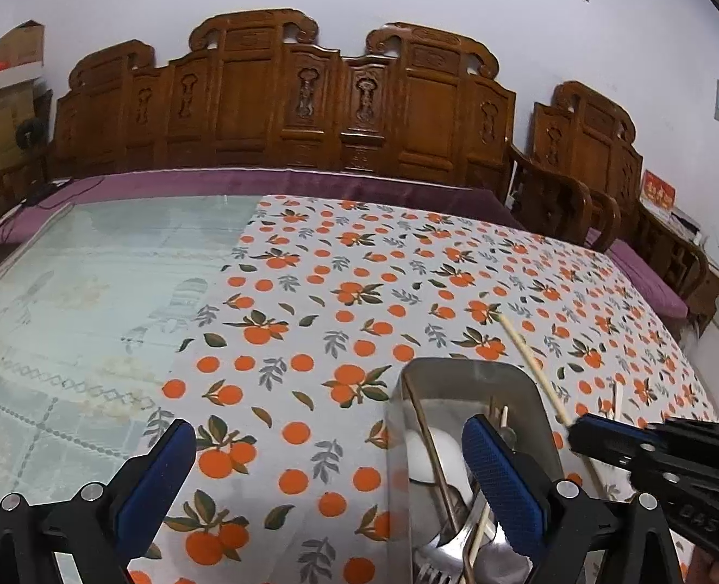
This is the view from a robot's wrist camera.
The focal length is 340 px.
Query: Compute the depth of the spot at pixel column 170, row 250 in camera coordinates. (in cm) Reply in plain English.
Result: Approximately 44.2 centimeters.
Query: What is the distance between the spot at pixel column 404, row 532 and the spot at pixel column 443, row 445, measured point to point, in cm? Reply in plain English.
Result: I'd say 8.1 centimeters.
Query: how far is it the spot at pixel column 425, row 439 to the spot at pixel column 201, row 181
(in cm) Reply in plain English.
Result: 109.6 centimeters or so.
